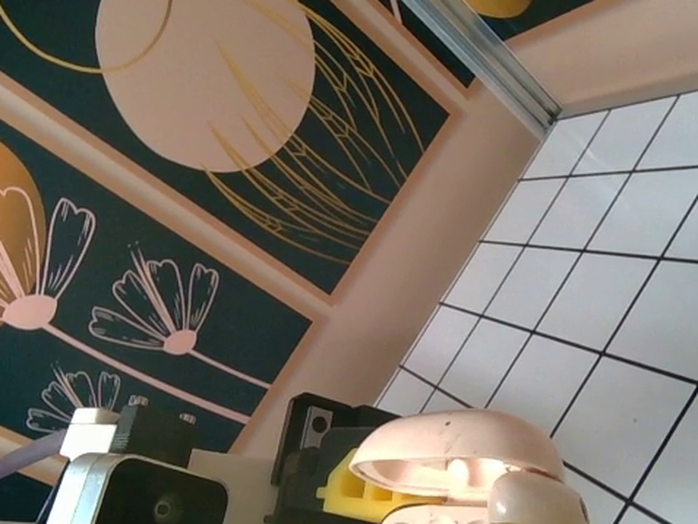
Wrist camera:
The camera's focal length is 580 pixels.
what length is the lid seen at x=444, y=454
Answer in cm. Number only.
5
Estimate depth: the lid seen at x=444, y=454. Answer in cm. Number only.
12
